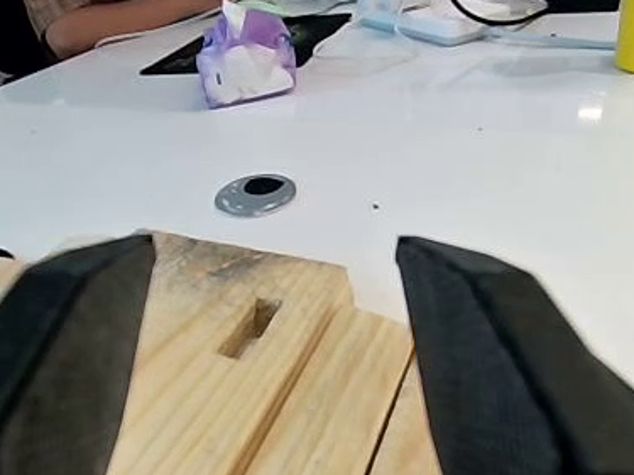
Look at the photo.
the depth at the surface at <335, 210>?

The surface at <335, 210> appears at a camera distance of 0.333 metres.

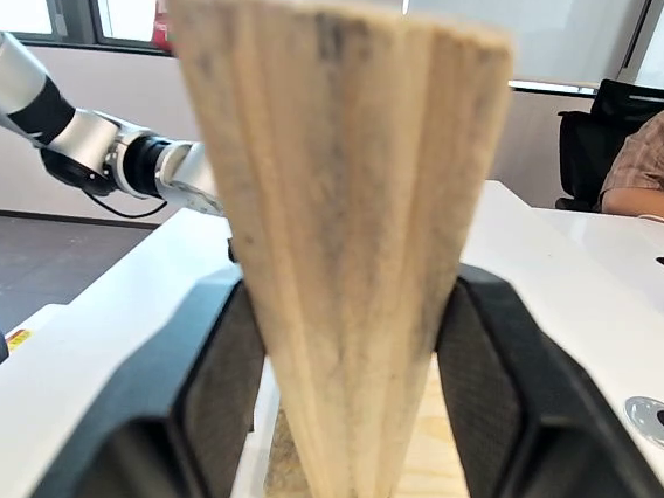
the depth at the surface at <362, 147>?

The surface at <362, 147> appears at a camera distance of 0.062 metres.

